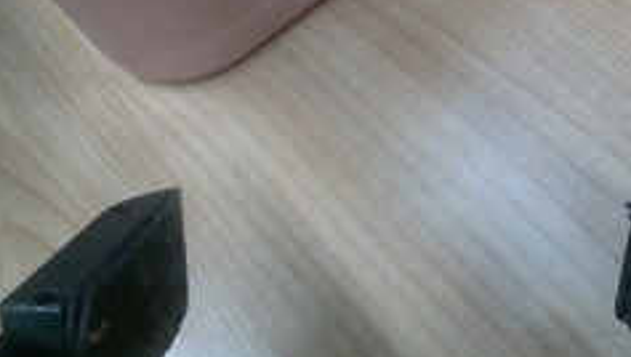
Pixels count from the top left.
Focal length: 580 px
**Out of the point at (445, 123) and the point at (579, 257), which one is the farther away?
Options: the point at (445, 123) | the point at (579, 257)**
the point at (445, 123)

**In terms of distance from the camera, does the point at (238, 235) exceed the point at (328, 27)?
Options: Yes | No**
No

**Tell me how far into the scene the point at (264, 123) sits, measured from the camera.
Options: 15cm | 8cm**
15cm

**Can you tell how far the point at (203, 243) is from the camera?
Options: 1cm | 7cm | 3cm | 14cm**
14cm

